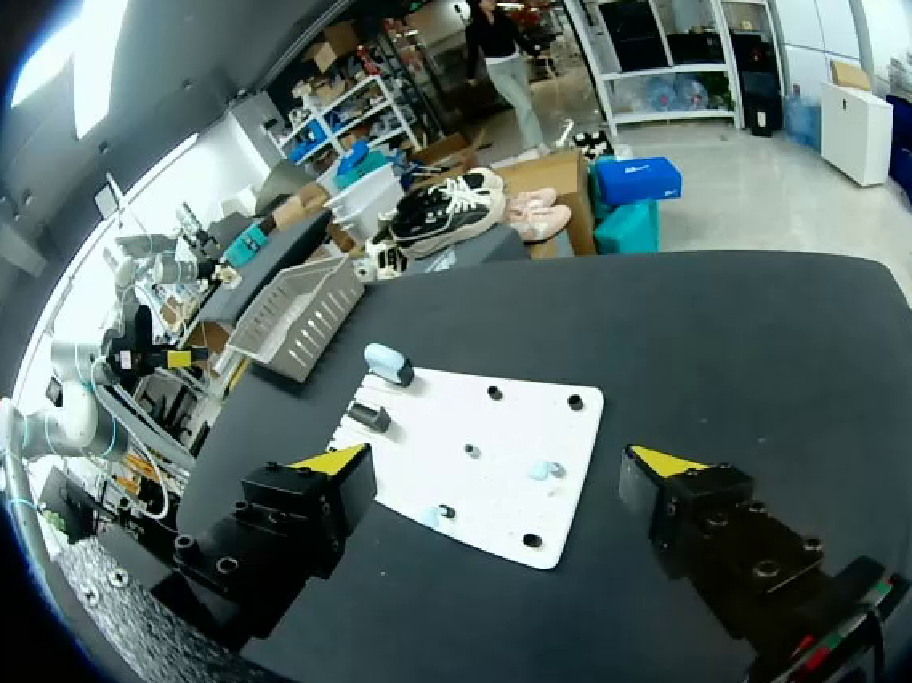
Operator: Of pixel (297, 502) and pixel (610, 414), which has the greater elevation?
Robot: pixel (297, 502)
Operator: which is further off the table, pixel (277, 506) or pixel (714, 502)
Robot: pixel (277, 506)
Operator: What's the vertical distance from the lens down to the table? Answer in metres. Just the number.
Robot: 0.266
